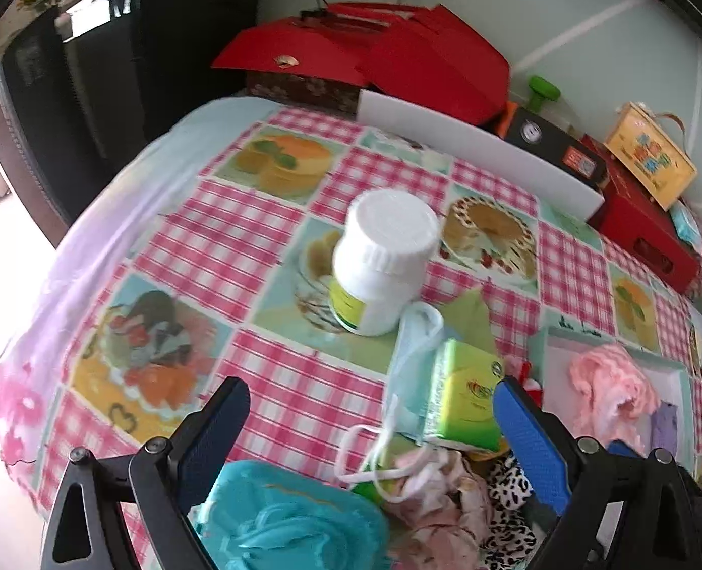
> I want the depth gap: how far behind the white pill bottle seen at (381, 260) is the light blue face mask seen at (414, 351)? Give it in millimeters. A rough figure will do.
Looks like 25 millimetres.
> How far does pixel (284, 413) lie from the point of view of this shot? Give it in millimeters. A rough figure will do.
Somewhere near 194 millimetres.
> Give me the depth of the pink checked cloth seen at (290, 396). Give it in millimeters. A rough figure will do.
It's about 200 millimetres away.
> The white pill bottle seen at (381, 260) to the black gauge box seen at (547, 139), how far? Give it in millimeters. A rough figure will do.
Best guess: 368 millimetres.
